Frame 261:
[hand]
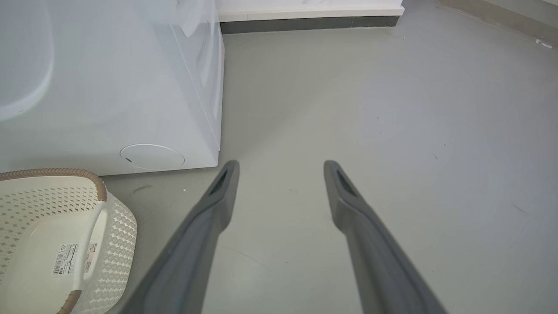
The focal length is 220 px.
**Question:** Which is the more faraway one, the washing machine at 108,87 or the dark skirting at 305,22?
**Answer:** dark skirting

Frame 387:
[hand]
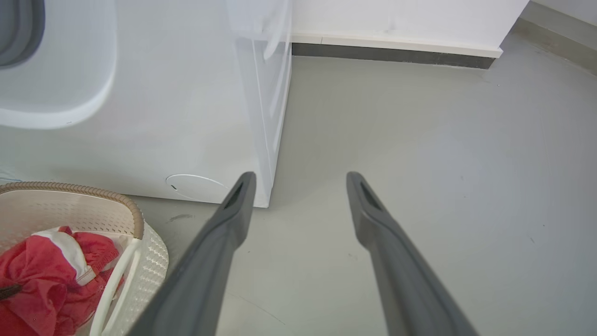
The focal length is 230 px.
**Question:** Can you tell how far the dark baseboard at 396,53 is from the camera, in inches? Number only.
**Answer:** 29.8

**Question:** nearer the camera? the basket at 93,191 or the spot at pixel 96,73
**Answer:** spot at pixel 96,73

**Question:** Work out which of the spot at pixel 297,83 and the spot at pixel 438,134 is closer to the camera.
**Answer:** spot at pixel 438,134

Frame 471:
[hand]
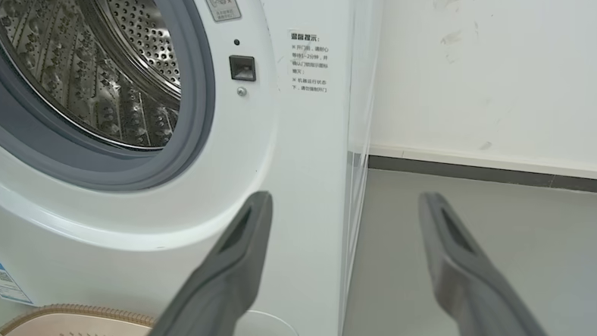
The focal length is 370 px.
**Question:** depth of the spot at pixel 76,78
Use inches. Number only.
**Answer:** 28.0

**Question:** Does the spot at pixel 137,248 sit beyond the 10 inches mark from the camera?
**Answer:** Yep.

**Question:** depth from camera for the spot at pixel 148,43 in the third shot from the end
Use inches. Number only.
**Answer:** 9.2

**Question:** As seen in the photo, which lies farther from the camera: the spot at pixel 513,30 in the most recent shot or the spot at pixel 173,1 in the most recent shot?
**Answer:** spot at pixel 513,30 in the most recent shot

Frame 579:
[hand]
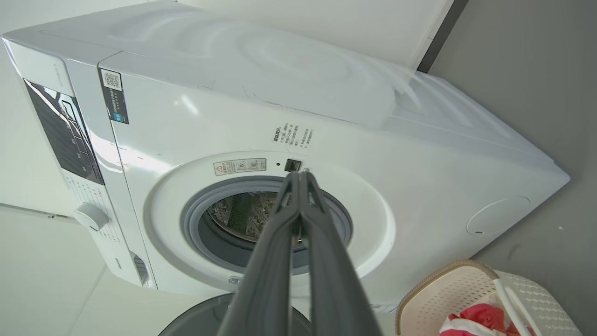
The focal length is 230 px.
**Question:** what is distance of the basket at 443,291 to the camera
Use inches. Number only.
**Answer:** 19.0

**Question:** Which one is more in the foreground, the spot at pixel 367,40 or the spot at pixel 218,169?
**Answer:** spot at pixel 218,169

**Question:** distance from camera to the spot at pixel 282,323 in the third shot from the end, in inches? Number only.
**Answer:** 15.0

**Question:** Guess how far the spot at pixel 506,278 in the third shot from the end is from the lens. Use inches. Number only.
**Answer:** 16.2

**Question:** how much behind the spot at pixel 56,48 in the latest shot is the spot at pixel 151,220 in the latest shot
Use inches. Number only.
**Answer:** 7.6

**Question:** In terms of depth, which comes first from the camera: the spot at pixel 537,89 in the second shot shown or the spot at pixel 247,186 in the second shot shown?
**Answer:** spot at pixel 247,186 in the second shot shown

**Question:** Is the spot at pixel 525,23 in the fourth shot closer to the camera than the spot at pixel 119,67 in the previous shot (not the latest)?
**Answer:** Yep.

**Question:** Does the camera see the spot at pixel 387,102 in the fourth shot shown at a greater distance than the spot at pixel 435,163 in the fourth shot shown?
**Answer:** Yep.

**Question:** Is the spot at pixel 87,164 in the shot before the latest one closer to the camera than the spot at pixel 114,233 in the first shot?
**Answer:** Nope.

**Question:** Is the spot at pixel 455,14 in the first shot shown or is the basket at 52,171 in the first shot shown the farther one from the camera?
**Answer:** spot at pixel 455,14 in the first shot shown

